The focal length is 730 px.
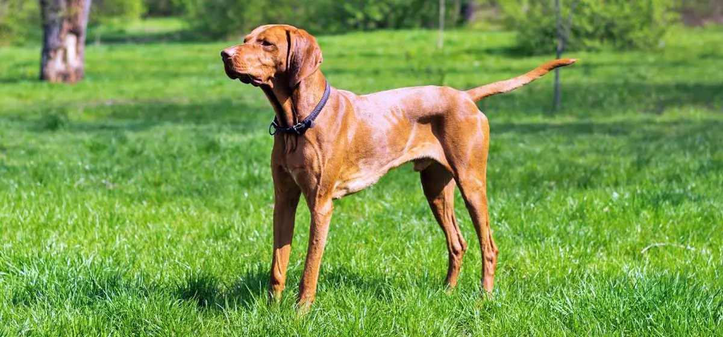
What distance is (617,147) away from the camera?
9.33 m

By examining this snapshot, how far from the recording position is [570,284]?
13.5ft

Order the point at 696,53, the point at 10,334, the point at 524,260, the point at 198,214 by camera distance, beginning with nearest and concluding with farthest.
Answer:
the point at 10,334 → the point at 524,260 → the point at 198,214 → the point at 696,53

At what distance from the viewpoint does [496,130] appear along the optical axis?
11344mm

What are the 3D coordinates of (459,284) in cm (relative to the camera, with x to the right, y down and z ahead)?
(57, 67, 423)

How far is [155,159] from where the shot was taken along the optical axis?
26.6ft

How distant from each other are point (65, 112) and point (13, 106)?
1807mm

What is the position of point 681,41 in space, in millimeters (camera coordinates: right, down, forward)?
(11612, -4629, 26625)

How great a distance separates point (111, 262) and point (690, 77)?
16.1 m

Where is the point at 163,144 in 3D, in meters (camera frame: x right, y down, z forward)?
(-2.45, -0.29, 9.06)

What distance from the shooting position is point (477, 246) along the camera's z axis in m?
4.99

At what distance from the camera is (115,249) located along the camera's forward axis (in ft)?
15.8

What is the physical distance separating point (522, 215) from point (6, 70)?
19.4 meters

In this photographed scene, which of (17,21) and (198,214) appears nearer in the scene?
(198,214)

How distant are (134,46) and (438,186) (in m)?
31.0

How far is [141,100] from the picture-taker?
50.7 feet

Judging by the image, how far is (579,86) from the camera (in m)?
16.3

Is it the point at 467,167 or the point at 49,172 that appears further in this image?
the point at 49,172

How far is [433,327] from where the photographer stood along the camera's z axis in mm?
3518

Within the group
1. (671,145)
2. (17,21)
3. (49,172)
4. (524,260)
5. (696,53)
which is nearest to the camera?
(524,260)

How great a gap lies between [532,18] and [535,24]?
539 millimetres

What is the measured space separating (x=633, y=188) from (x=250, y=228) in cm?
347

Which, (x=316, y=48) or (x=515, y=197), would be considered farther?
(x=515, y=197)
